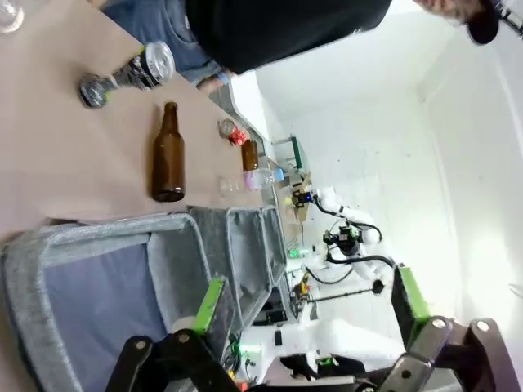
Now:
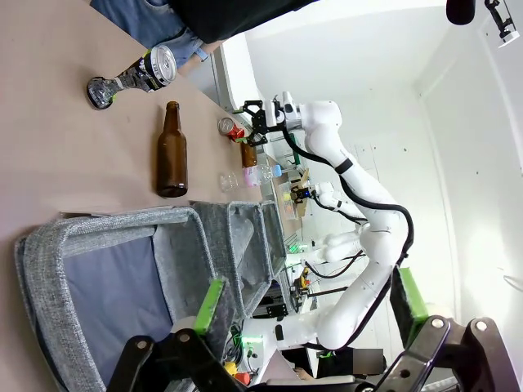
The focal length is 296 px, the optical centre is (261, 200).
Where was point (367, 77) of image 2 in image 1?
[370, 82]
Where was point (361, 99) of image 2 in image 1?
[364, 103]
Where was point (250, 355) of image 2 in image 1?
[248, 363]
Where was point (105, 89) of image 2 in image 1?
[98, 87]
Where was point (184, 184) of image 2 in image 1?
[181, 189]
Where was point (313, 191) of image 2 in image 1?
[315, 196]
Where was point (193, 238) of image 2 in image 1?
[189, 245]
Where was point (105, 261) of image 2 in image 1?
[95, 270]
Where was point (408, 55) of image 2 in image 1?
[412, 60]
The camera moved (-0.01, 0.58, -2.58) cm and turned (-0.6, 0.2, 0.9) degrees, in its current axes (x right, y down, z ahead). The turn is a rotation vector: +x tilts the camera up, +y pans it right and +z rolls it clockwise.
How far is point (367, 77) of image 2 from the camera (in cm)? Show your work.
Same point in image 1: (370, 82)
Lens distortion: too large to triangulate
Depth by eye ≈ 290.7 cm
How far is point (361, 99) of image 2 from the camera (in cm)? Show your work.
Same point in image 1: (364, 103)
Lens distortion: too large to triangulate
Depth by eye ≈ 326.5 cm
